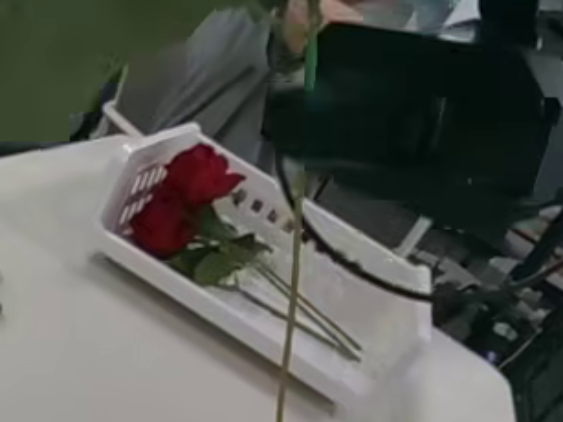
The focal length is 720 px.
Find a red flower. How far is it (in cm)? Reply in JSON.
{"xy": [197, 177], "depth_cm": 78.2}
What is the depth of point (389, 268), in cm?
91.3
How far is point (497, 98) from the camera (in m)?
0.247
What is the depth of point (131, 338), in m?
0.673
